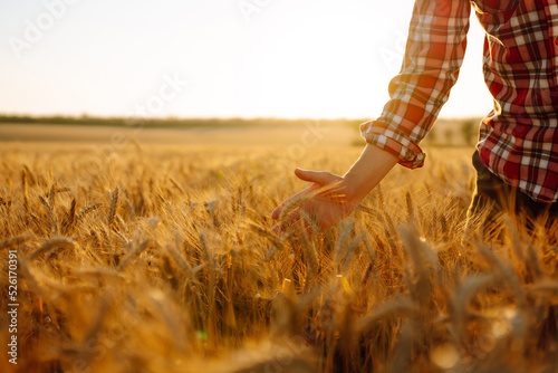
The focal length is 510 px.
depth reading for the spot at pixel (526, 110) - 86.3 centimeters
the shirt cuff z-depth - 86.8 centimeters
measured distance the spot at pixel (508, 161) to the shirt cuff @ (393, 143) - 21.0 centimeters
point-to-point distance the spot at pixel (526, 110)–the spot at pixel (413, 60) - 20.7 centimeters
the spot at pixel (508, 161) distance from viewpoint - 89.2 centimeters
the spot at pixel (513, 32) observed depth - 84.4 centimeters
